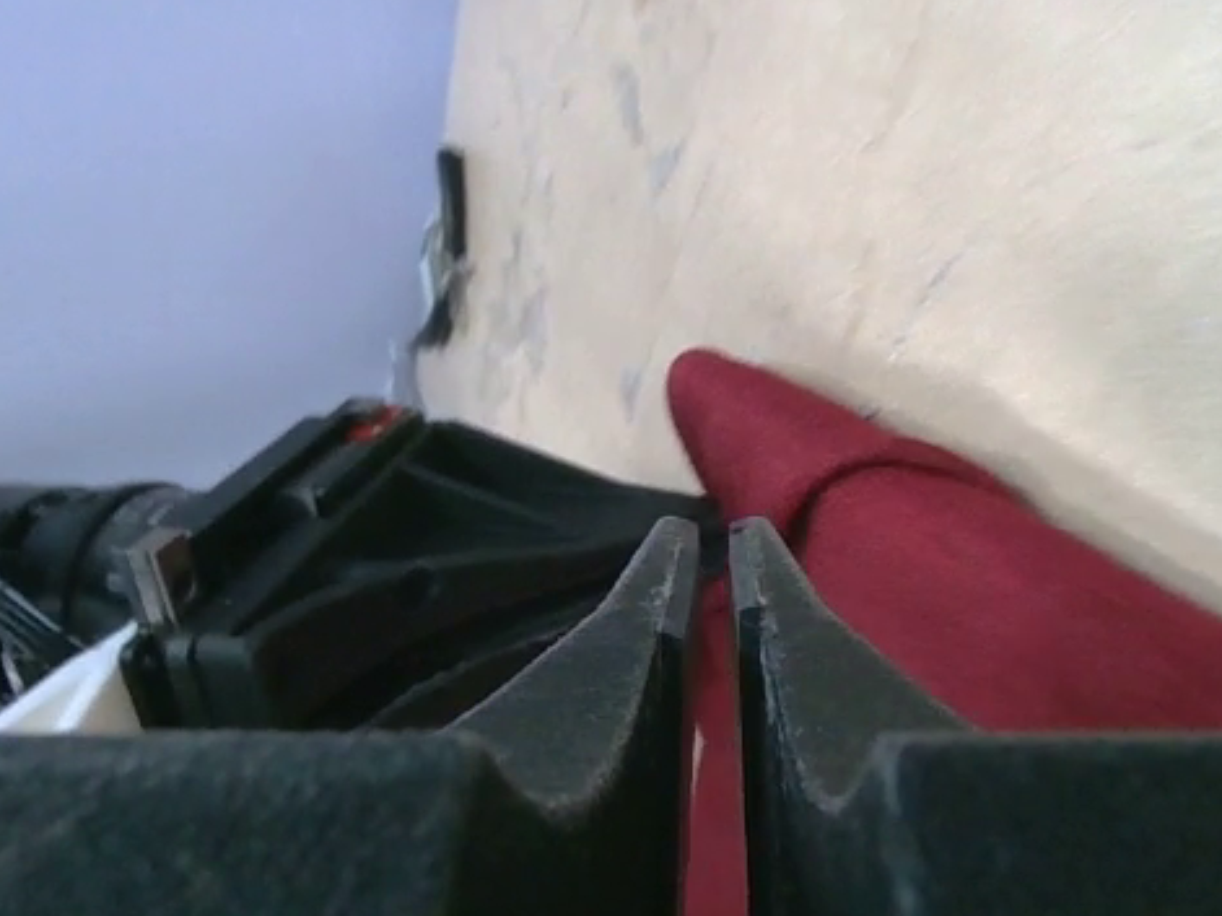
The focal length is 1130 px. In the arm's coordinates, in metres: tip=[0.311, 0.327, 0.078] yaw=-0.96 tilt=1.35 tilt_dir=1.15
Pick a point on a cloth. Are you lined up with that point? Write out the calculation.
Cloth: pixel (1044, 639)
Spot straight below the gripper: (1027, 537)
Error right in the picture ≈ 0.008 m
Error up in the picture ≈ -0.014 m
Picture right, in the arm's axes = (cos(yaw), sin(yaw)) = (cos(-0.96), sin(-0.96)) = (0.574, -0.819)
Picture up, in the arm's axes = (-sin(yaw), cos(yaw)) = (0.819, 0.574)
Move = error right × picture right + error up × picture up = 0.008 × (0.574, -0.819) + (-0.014) × (0.819, 0.574) = (-0.007, -0.015) m
Target = tip + move = (0.311, 0.327) + (-0.007, -0.015) = (0.304, 0.312) m
Distance to move = √((-0.007)² + (-0.015)²) = 0.017 m
Lined up (within 0.02 m)? 0.017 < 0.02, so yes
